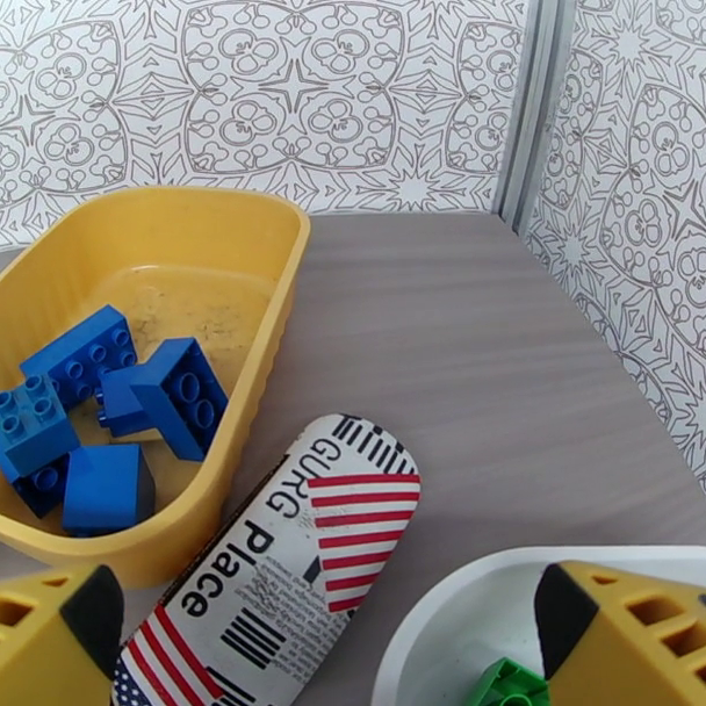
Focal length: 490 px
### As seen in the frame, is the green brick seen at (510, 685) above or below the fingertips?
below

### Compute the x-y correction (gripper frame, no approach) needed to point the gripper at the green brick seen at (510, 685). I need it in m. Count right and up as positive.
[0.062, -0.087]

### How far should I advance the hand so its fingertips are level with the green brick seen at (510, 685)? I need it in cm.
1.1

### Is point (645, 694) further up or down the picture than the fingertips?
down

